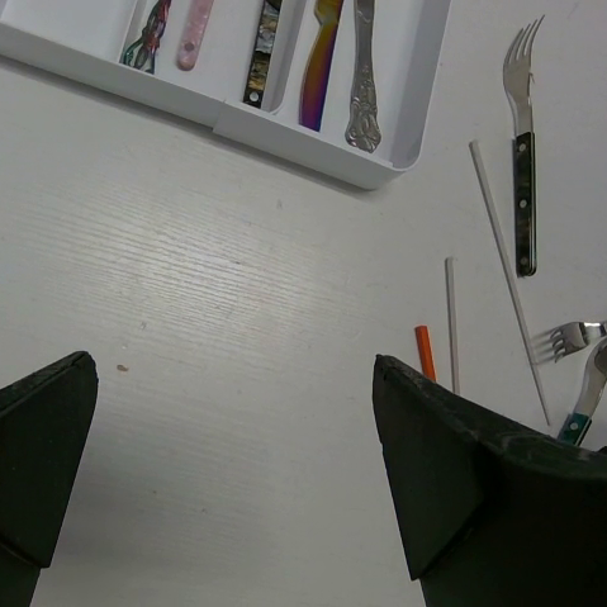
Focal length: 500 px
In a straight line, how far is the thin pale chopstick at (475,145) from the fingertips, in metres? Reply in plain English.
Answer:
From the fingertips, the distance to the thin pale chopstick at (475,145) comes to 0.339 metres.
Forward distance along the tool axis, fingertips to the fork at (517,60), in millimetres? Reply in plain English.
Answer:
Along the tool axis, the fork at (517,60) sits beyond the tool tip by 343 millimetres.
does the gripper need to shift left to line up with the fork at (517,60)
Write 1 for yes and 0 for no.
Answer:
0
